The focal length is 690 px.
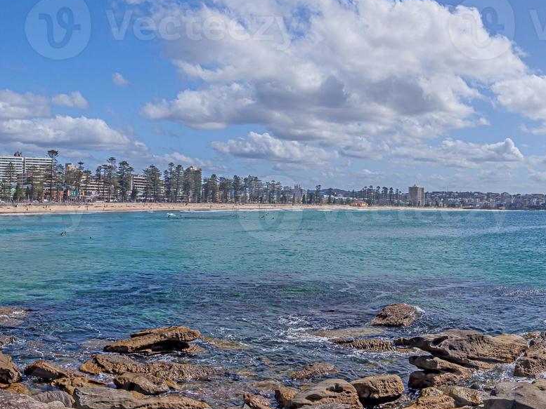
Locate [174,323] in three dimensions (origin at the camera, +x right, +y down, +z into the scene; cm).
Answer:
(-349, 480, 2962)

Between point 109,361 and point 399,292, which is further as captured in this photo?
point 399,292

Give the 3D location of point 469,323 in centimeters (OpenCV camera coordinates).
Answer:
(839, 509, 2811)

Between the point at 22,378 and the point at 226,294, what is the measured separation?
1693 centimetres

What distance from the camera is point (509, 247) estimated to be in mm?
70318

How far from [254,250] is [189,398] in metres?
49.4

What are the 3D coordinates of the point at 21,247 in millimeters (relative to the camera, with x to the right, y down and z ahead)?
(-21222, 3949, 69709)

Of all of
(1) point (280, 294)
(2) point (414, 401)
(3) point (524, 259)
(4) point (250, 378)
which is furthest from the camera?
(3) point (524, 259)

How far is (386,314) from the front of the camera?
28729mm

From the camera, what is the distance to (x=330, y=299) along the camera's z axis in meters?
35.4

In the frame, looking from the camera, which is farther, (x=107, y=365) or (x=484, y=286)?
(x=484, y=286)

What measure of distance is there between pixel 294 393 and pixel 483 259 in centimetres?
4128

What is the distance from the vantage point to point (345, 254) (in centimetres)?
6219

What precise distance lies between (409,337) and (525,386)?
32.0 feet

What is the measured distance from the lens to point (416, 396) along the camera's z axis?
18442 millimetres

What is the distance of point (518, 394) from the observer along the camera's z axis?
1407 cm

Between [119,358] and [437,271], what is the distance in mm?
29482

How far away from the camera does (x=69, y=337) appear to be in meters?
27.4

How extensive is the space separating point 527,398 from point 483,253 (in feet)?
166

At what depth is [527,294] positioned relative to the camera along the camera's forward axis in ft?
115

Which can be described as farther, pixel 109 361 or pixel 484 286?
pixel 484 286

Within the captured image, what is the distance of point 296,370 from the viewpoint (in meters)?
21.3

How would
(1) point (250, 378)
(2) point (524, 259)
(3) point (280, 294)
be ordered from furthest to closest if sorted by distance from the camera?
(2) point (524, 259) > (3) point (280, 294) > (1) point (250, 378)
